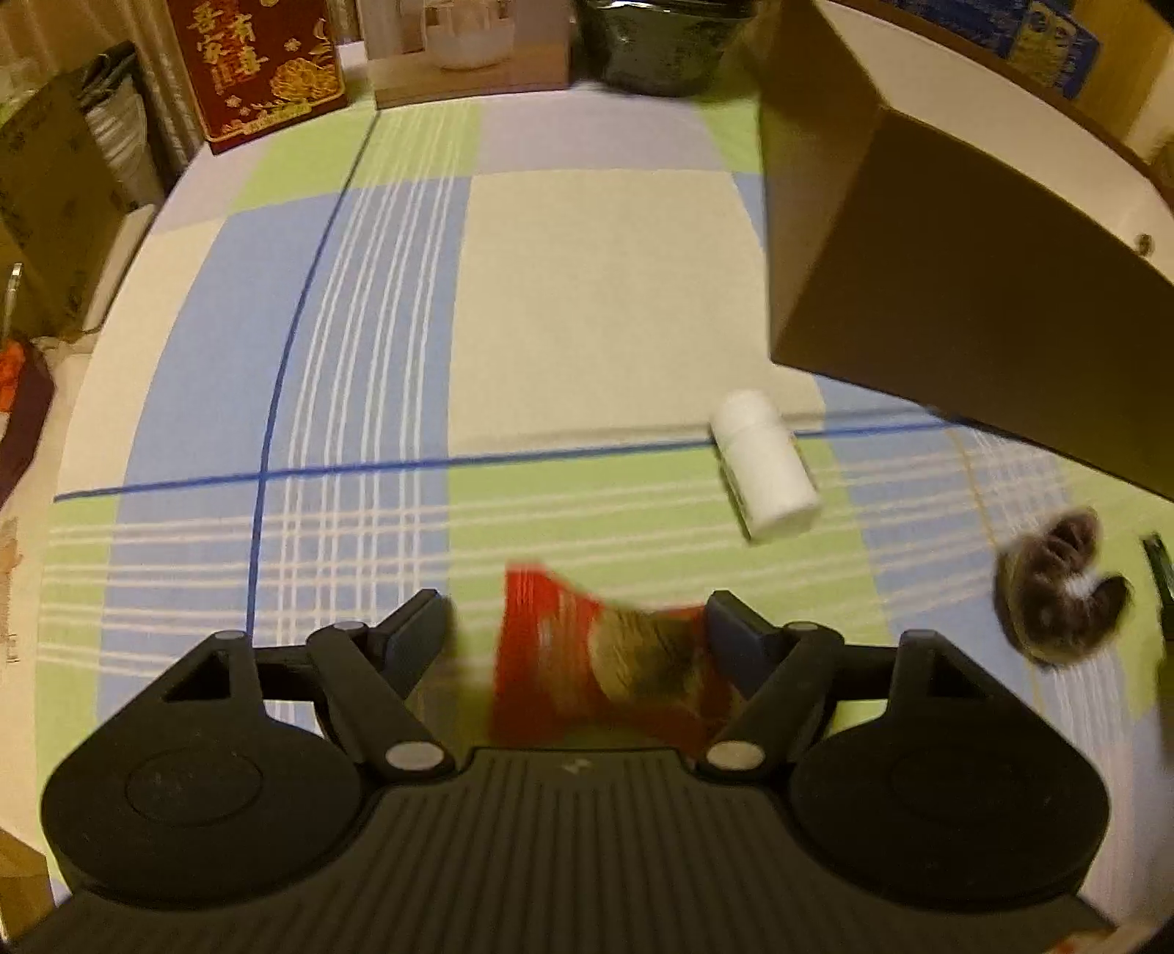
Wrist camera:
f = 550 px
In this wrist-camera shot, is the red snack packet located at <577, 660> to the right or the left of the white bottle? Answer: left
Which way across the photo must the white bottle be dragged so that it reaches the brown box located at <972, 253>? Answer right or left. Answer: right
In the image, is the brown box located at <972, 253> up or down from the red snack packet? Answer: up
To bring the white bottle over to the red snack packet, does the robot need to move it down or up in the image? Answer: down
